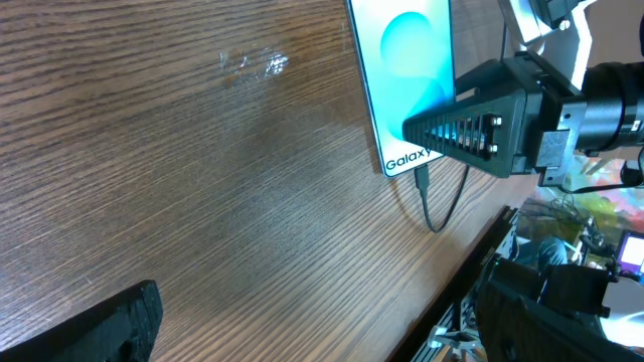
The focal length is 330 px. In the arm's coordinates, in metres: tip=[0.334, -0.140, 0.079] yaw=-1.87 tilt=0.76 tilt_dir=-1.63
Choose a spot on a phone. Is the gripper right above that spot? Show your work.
Phone: pixel (400, 26)
Going straight down, the gripper lands at: (190, 207)
Gap right in the picture ≈ 0.141 m
Gap up in the picture ≈ 0.098 m
Picture right, in the arm's axes = (cos(yaw), sin(yaw)) = (cos(-1.87), sin(-1.87)) = (-0.295, -0.956)
Picture up, in the arm's axes = (-sin(yaw), cos(yaw)) = (0.956, -0.295)
Move = gap right × picture right + gap up × picture up = 0.141 × (-0.295, -0.956) + 0.098 × (0.956, -0.295) = (0.052, -0.164) m
Target = tip + move = (0.334, -0.140) + (0.052, -0.164) = (0.386, -0.304) m
Length of the move = √(0.052² + (-0.164)²) = 0.172 m
Lined up (within 0.02 m)? 0.172 ≥ 0.02, so no
